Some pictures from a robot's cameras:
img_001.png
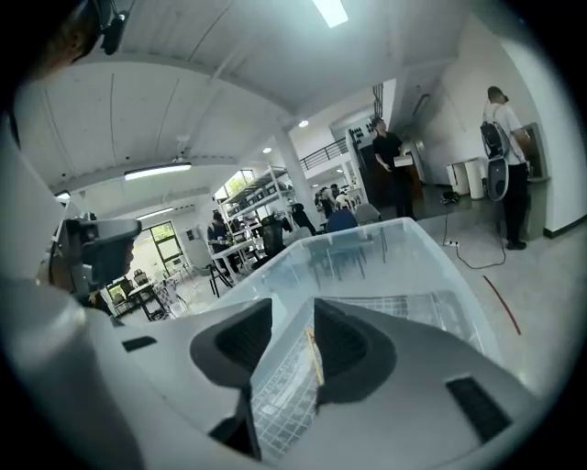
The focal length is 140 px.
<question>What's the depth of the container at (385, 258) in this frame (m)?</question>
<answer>0.43 metres</answer>
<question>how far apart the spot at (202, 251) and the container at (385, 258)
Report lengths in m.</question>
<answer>6.19 metres</answer>
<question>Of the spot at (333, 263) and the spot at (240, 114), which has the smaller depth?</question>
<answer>the spot at (333, 263)</answer>
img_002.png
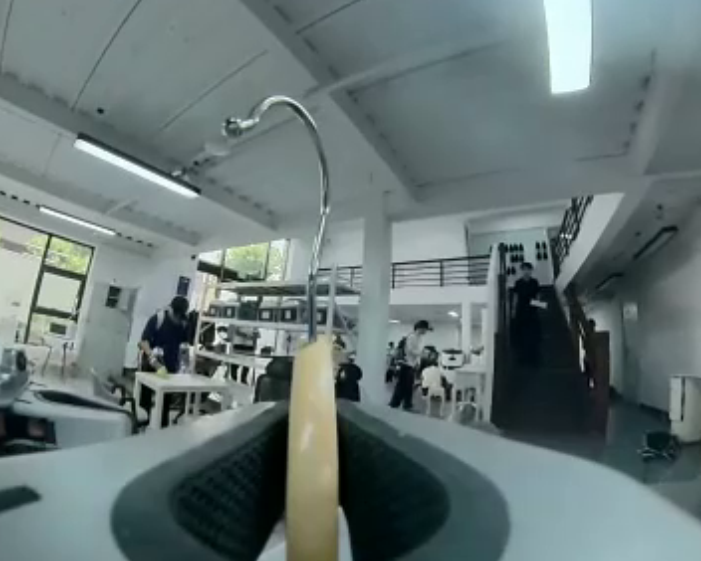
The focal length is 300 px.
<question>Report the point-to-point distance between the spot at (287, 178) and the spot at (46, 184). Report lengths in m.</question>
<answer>3.20 metres</answer>
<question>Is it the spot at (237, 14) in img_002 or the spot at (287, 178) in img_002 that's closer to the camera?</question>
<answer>the spot at (237, 14) in img_002</answer>
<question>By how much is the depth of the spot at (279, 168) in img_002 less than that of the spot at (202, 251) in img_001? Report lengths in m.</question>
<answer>2.38 metres</answer>
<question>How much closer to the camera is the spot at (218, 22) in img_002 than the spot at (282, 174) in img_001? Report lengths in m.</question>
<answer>1.53 metres</answer>
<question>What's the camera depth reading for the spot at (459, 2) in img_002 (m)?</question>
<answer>1.07 metres</answer>
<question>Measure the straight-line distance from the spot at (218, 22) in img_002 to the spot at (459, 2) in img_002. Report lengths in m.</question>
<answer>1.24 metres</answer>
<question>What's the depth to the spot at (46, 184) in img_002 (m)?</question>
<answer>2.55 metres</answer>
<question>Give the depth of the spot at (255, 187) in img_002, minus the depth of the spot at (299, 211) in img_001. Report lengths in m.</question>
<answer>0.65 metres</answer>
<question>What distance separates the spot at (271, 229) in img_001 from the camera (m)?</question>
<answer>2.40 metres</answer>
